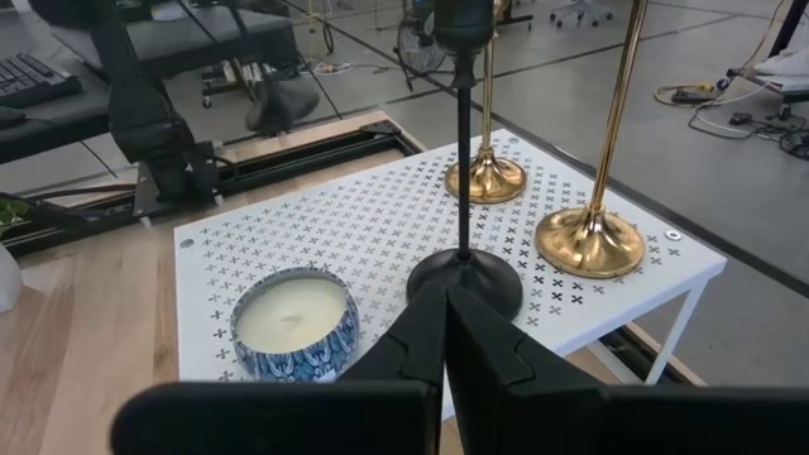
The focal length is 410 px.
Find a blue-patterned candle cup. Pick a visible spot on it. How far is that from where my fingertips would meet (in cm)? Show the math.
Where the fingertips would meet: pixel (444, 299), depth ≈ 10.9 cm
Blue-patterned candle cup: pixel (293, 302), depth ≈ 20.8 cm
Forward = object depth - fingertip depth = 20.8 - 10.9 = 9.9 cm
Right of the fingertips ≈ -6.6 cm
Down from the fingertips ≈ 1.8 cm
Straight-line distance = sqrt(forward^2 + right^2 + down^2) = sqrt(9.9^2 + (-6.6)^2 + 1.8^2) = 12.0 cm
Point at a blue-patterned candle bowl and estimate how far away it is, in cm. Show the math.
Position in the image: (312, 364)
Edges: (230, 324), (358, 324)
Size in pixels = 358 - 230 = 128 px
Physical size ≈ 6.1 cm
Distance from the camera = focal length * physical size / size in pixels = 410 * 6.1 / 128 = 19.5 cm
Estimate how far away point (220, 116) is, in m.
3.074
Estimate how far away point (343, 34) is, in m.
4.224
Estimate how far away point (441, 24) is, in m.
0.156
